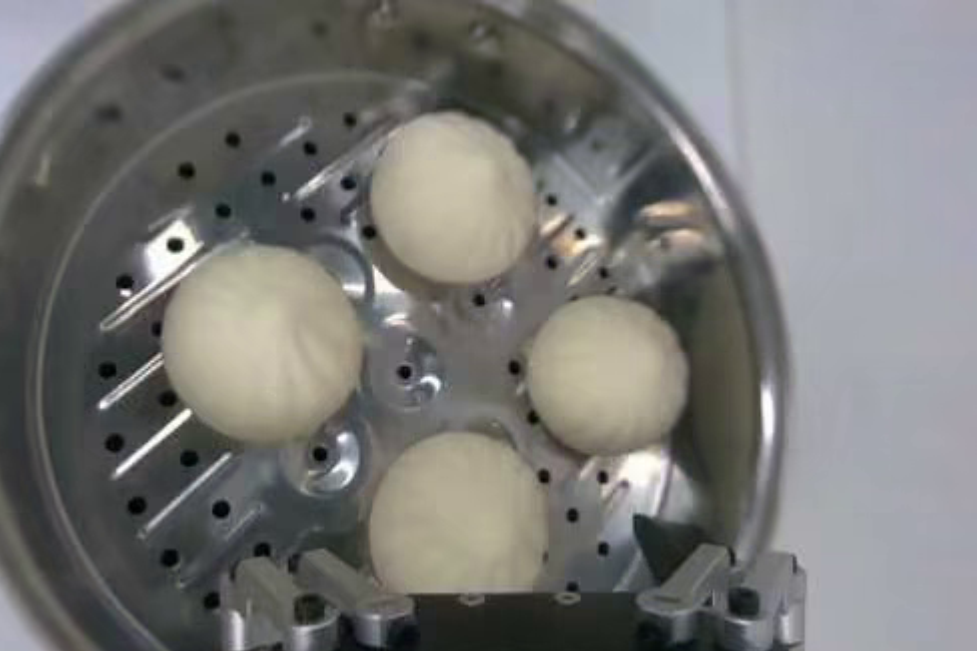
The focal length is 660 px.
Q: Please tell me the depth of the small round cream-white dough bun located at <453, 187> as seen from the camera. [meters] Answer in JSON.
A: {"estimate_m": 0.274}
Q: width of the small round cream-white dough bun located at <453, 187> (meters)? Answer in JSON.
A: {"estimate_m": 0.072}
